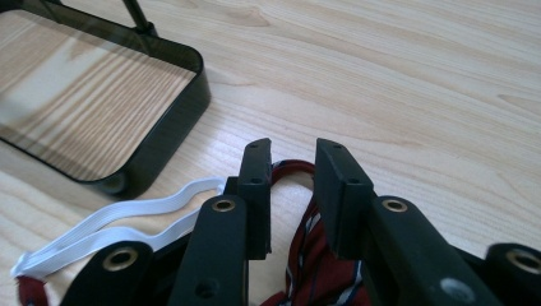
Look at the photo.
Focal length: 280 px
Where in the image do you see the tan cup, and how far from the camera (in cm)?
The camera can't see the tan cup from here.
Locate a white strap and estimate the distance from the camera (cm).
(x=129, y=208), 14.7 centimeters
Find the distance between the spot at pixel (x=310, y=167) and the camera. Reply in plain English.
Roughly 15.0 centimeters.
Depth reading at the spot at pixel (x=234, y=213)? Reply in plain English.
Its depth is about 6.8 centimeters.
